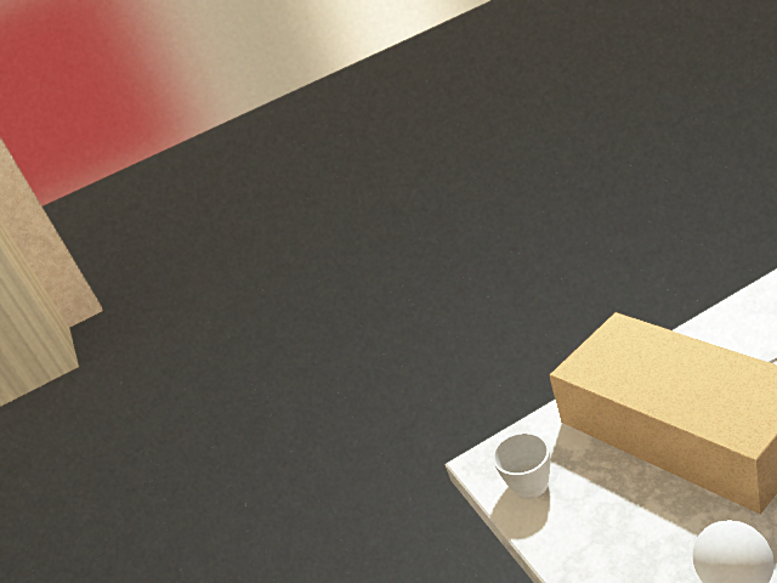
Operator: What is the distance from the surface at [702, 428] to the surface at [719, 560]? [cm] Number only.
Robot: 12.0
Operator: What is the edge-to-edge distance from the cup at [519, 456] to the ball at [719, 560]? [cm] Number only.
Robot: 14.4
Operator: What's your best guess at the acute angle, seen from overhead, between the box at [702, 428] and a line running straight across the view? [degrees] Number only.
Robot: 48
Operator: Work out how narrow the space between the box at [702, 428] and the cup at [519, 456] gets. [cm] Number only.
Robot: 5.2
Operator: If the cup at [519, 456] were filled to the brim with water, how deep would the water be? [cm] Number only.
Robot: 3.4
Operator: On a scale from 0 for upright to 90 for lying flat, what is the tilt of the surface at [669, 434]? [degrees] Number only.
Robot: 0
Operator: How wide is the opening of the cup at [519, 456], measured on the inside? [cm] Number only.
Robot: 4.8
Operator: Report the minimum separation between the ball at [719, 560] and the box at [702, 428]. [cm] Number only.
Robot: 4.1
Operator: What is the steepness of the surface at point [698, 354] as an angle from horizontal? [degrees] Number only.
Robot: 0
